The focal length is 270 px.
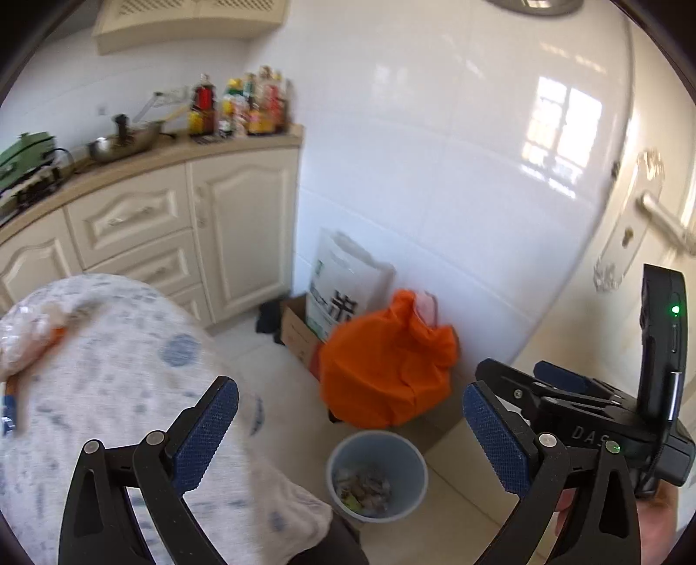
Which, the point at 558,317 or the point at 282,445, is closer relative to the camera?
the point at 558,317

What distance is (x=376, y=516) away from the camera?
592mm

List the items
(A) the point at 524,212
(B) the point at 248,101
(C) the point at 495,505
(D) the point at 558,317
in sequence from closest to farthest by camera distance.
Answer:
(D) the point at 558,317, (A) the point at 524,212, (C) the point at 495,505, (B) the point at 248,101

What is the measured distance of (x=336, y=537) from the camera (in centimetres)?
24.9

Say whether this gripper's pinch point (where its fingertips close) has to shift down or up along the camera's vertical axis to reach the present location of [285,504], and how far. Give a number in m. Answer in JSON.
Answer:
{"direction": "down", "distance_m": 0.135}

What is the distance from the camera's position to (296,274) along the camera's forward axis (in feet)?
3.93

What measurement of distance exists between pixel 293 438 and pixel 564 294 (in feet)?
2.83

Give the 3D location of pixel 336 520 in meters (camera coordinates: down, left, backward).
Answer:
(0.292, 0.018, -0.283)

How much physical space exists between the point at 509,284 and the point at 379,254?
15.31 inches

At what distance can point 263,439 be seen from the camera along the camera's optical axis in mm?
804

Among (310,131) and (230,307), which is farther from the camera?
(230,307)

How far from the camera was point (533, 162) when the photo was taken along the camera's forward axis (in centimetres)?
39.5

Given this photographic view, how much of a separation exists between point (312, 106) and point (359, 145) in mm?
271

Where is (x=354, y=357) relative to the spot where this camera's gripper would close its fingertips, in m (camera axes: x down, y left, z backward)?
(0.094, -0.011, -0.518)

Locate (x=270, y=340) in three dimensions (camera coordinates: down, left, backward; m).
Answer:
(0.159, 0.344, -1.146)

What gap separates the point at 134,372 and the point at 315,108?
0.91m

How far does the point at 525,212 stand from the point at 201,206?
2.894 feet

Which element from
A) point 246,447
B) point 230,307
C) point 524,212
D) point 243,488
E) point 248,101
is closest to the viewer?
point 243,488

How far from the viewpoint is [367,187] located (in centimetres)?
73.2

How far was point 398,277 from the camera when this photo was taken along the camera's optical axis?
782 mm

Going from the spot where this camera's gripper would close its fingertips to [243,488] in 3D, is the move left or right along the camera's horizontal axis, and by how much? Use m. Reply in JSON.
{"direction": "left", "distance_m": 0.068}

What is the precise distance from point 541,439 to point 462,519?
93.0cm

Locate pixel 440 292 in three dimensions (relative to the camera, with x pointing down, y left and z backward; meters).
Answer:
(-0.032, -0.239, -0.694)

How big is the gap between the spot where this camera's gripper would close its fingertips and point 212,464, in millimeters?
115

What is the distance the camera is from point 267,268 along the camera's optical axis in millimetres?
1096

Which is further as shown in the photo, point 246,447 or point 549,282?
point 549,282

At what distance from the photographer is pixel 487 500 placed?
24.48 inches
